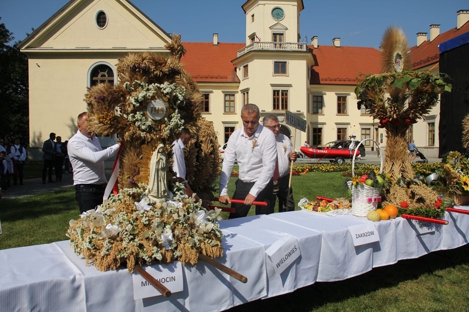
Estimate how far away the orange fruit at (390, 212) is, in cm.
364.5
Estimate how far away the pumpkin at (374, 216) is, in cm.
354.1
